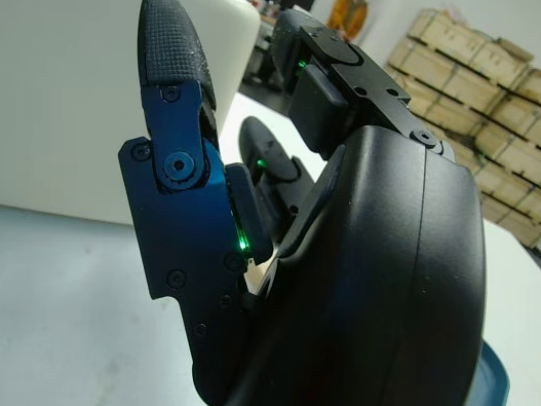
**Question:** Distance from camera to the spot at pixel (x=160, y=403): does it exceed 0.06 m? Write 1 for yes and 0 for no.
**Answer:** 1

**Question:** Distance from camera to the spot at pixel (x=63, y=254): does it exceed 0.38 m? Write 1 for yes and 0 for no.
**Answer:** 0

**Question:** Distance from camera to the spot at pixel (x=504, y=215): does it exceed 5 m? Write 1 for yes and 0 for no.
**Answer:** 0

**Question:** Distance from camera to the spot at pixel (x=72, y=266): does it exceed 0.085 m? Write 1 for yes and 0 for no.
**Answer:** 1

**Question:** Distance from camera to the spot at pixel (x=461, y=105): does it exceed 8 m? Write 1 for yes and 0 for no.
**Answer:** 0

**Question:** Distance from camera to the spot at pixel (x=484, y=160): does it exceed 6 m? Write 1 for yes and 0 for no.
**Answer:** 0

**Question:** How far from the camera would you say the spot at pixel (x=480, y=45) is in meters? Number only.
**Answer:** 3.1

